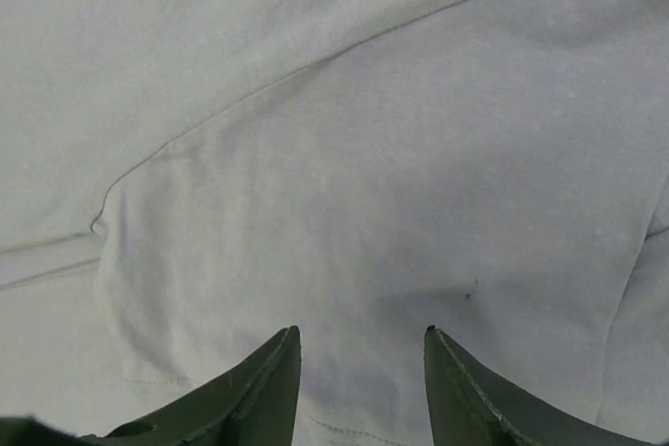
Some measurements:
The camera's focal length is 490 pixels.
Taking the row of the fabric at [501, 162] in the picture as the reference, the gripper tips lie below it.
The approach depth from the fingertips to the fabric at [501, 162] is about 5 centimeters.
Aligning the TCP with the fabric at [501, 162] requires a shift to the right.
